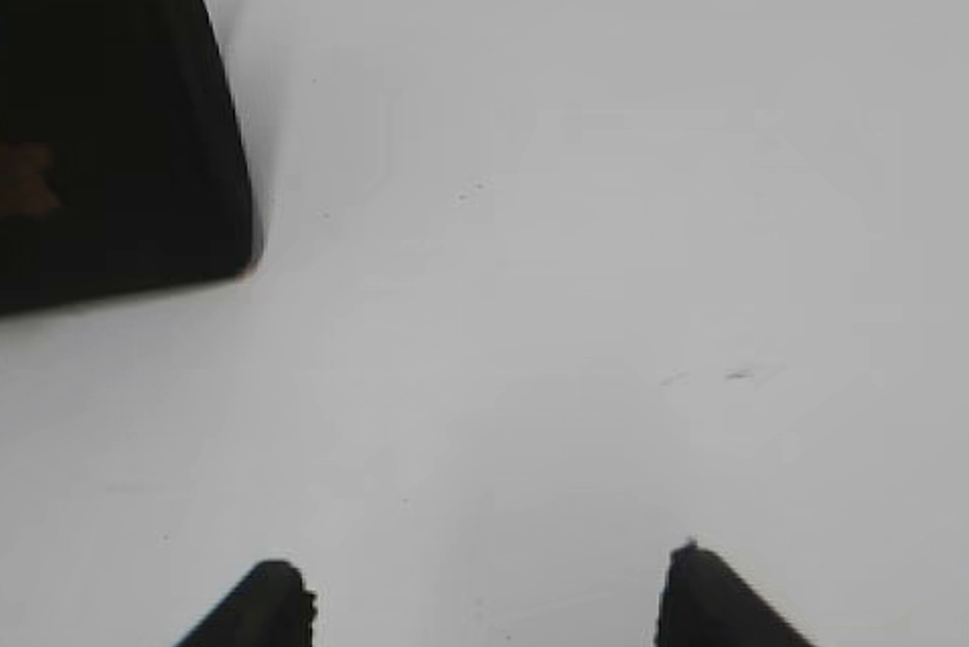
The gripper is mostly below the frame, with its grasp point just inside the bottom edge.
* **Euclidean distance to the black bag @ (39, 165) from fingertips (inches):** 11.8
